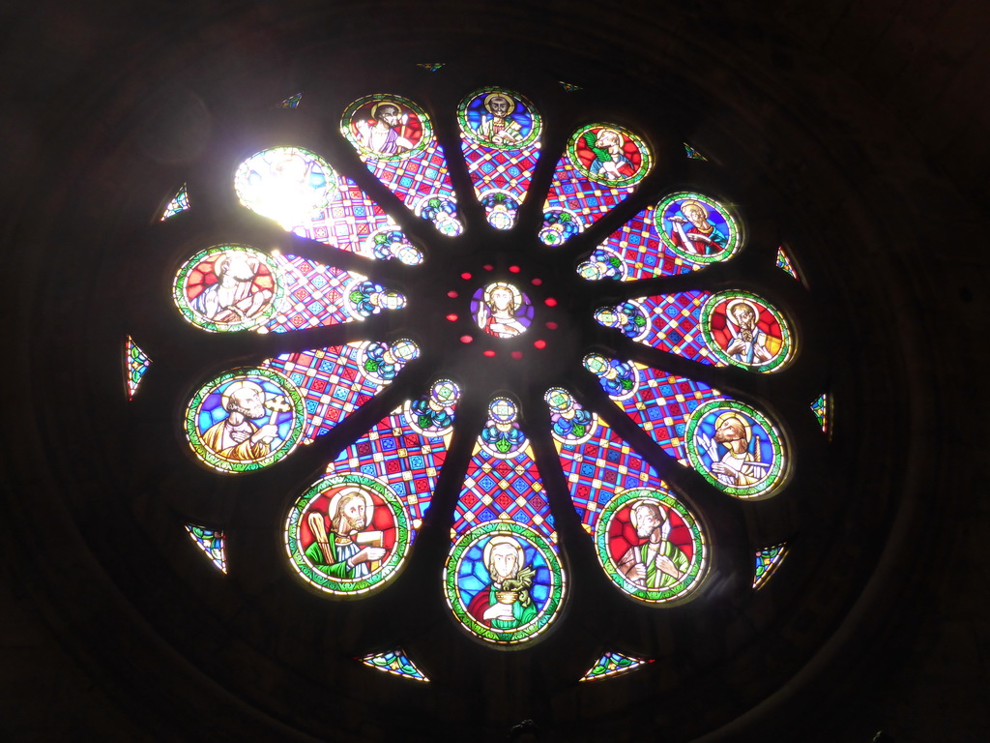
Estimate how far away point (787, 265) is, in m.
8.09
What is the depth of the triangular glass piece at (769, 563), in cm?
672.3
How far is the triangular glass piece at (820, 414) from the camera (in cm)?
742.2
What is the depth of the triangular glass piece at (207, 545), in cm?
610.5
